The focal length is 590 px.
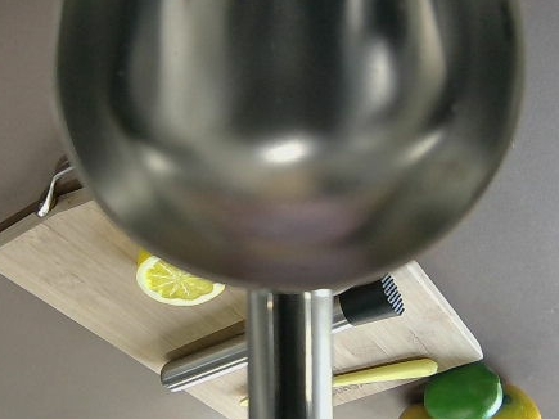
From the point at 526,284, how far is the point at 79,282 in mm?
333

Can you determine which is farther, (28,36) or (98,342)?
(98,342)

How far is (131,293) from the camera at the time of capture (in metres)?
0.43

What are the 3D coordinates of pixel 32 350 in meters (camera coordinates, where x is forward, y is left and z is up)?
(0.504, 0.213, -0.122)

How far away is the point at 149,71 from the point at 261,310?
0.05 m

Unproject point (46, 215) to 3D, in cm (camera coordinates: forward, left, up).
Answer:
(37.0, 14.8, -0.4)

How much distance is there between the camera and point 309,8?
0.09 m

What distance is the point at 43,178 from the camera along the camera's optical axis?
1.200ft

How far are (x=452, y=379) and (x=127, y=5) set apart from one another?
49.3 cm

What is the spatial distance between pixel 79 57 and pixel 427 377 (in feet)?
1.70

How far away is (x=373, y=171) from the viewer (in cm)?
9.9

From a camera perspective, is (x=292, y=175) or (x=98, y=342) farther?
(x=98, y=342)

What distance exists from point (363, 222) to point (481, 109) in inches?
1.21

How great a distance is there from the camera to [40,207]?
370 millimetres

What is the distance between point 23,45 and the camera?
0.30m

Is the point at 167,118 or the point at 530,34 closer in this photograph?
the point at 167,118

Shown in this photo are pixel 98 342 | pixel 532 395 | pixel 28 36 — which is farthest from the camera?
pixel 532 395

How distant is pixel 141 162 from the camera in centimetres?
9.8

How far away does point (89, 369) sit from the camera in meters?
0.53

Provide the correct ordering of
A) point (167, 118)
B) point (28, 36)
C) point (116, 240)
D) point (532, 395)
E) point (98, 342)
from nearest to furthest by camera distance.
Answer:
point (167, 118)
point (28, 36)
point (116, 240)
point (98, 342)
point (532, 395)

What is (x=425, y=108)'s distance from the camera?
0.10m

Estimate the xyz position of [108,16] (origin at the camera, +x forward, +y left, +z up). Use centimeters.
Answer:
(9.6, 2.8, 3.2)

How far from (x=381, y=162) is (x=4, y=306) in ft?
1.44
